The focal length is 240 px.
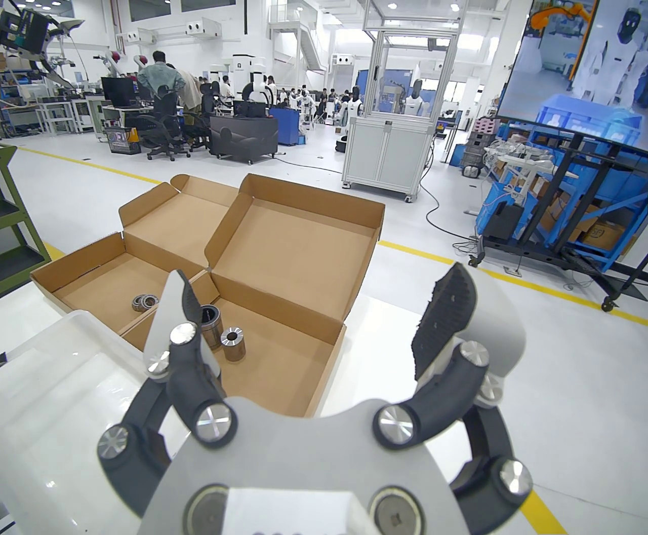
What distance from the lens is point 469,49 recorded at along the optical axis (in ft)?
13.760

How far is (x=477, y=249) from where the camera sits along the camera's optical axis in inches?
78.90

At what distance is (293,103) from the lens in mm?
4785

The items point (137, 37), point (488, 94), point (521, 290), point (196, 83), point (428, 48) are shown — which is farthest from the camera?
point (137, 37)

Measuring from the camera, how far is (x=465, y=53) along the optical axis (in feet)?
13.909

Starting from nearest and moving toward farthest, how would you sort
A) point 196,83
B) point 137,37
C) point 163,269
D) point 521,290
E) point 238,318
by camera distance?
point 238,318 → point 163,269 → point 521,290 → point 196,83 → point 137,37

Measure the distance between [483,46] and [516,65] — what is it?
4364 millimetres

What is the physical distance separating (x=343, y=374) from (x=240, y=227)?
380 mm

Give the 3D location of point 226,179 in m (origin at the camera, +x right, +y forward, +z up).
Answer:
(-1.095, 2.908, 0.917)

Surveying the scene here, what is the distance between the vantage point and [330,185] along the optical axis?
10.020ft

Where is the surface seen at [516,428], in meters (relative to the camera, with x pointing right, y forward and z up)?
(0.782, 0.872, -0.676)

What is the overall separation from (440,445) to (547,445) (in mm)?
946

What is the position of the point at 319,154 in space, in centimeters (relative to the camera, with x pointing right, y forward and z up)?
(4.3, 429.8, 180.4)

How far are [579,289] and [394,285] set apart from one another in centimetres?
146.2

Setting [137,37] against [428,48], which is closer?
[428,48]

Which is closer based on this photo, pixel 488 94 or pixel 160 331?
pixel 160 331

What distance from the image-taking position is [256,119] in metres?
3.254

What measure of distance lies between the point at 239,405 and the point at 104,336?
454 millimetres

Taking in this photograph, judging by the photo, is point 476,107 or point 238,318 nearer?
point 238,318

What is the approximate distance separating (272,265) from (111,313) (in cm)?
35.2

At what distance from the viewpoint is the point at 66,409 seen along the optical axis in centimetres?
33.9

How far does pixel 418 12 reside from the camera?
216.8cm

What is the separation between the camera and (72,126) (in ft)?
13.696
